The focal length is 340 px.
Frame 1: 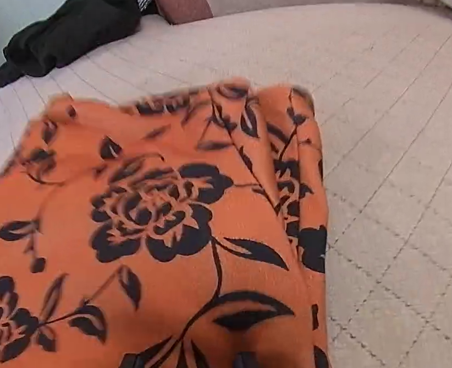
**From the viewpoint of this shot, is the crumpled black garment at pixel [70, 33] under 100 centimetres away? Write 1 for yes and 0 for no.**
1

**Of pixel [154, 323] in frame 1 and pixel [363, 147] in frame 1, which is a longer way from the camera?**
Pixel [363, 147] in frame 1

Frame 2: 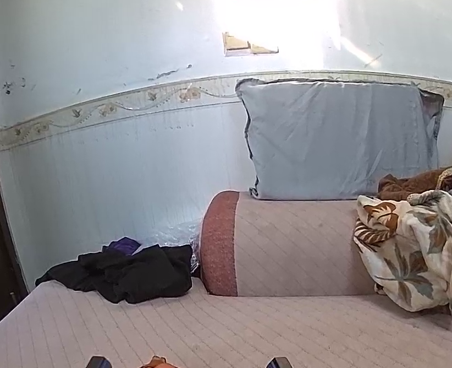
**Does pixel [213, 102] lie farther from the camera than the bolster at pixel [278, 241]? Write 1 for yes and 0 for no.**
1

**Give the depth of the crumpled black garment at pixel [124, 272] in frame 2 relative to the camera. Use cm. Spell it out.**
Eighty-four centimetres

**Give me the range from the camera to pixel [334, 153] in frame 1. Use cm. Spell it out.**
Twenty-four centimetres

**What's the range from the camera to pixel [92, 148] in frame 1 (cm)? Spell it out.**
Twenty-four centimetres

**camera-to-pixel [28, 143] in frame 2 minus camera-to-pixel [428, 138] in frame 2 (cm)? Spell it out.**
Twenty-five centimetres

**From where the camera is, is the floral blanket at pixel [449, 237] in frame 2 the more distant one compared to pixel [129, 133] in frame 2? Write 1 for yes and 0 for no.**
0

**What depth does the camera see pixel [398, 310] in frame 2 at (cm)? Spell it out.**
Seventy centimetres

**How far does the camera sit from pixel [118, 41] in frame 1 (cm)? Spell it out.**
Fifty-six centimetres

